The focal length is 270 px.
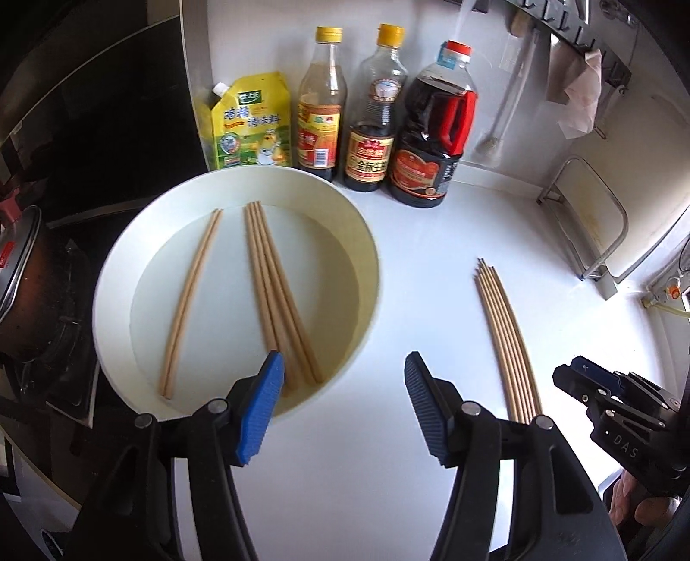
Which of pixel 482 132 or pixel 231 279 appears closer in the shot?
pixel 231 279

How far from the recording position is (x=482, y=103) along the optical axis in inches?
12.44

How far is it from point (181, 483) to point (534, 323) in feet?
1.528

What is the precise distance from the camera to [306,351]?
22.6 cm

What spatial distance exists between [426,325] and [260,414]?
236 mm

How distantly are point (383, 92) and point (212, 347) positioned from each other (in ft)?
1.120

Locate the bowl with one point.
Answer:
(371,276)

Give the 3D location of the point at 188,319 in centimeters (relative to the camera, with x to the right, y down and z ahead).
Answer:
(-15.8, 3.0, 23.3)

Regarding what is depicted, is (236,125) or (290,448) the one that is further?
(236,125)

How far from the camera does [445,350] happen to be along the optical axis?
270 millimetres

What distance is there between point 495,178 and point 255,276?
47.9cm

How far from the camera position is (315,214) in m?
0.309

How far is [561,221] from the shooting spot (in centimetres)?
40.9

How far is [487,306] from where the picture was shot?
30.2cm

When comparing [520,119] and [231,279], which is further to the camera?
[520,119]

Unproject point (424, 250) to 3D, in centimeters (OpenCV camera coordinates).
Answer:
(10.7, -5.3, 34.3)

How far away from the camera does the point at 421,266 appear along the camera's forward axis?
1.074 feet

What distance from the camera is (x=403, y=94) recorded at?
27.4 cm
